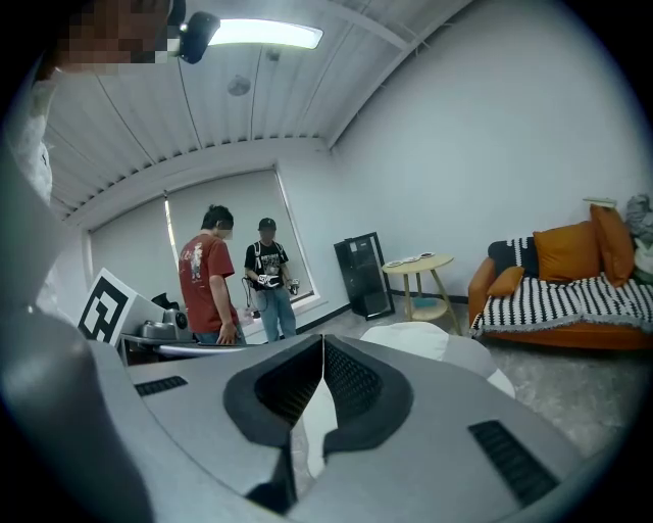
Input: Tell me how far into the scene point (x=394, y=209) sits, measured from the camera. Tell me briefly.
Output: In this image, the depth of point (x=394, y=209) is roughly 1.91 m.
Input: Looking at this photo, is point (x=299, y=192) or point (x=450, y=239) farther from where the picture was taken? Tell me briefly.
Output: As for point (x=299, y=192) and point (x=450, y=239), the farther away is point (x=299, y=192).
Input: How much is the distance from point (x=201, y=255) to point (x=355, y=136)? Tell me briefly.
Output: A string stretched from point (x=201, y=255) to point (x=355, y=136) would measure 2.53 m.
Input: Estimate how far point (x=422, y=149) lies from point (x=299, y=192) in the physical scene. Tell me briefly.
Output: Point (x=299, y=192) and point (x=422, y=149) sit about 1.74 m from each other.
